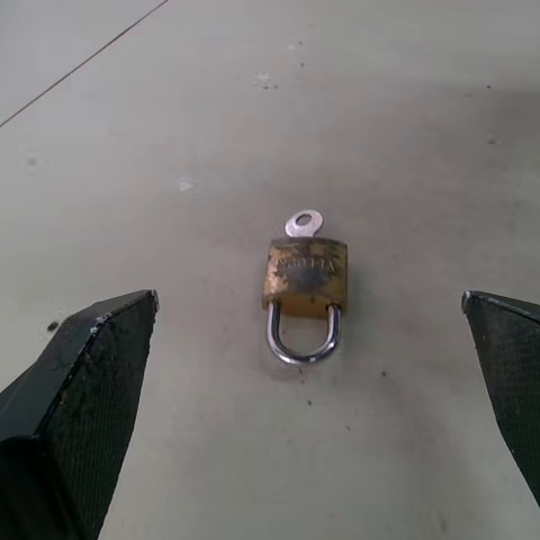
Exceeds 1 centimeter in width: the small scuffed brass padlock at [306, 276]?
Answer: Yes.
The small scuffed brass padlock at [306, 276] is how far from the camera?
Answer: Measured from the camera, the small scuffed brass padlock at [306, 276] is 125 millimeters away.
